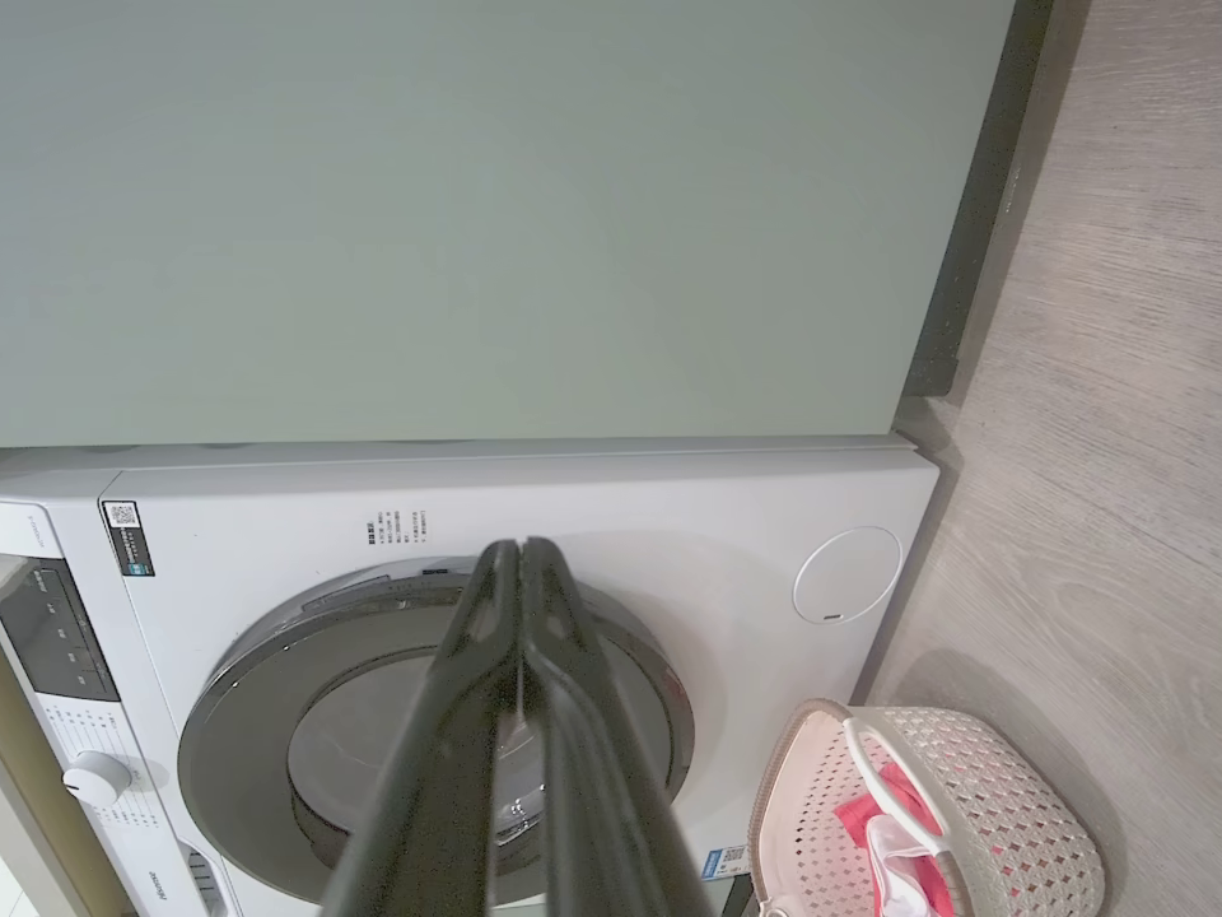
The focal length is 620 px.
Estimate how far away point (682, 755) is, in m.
0.633
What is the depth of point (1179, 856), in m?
0.399
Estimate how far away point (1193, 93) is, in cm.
37.5
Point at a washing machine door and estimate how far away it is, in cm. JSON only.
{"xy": [239, 718], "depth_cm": 54.5}
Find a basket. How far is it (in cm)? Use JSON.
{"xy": [1015, 828], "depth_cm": 44.4}
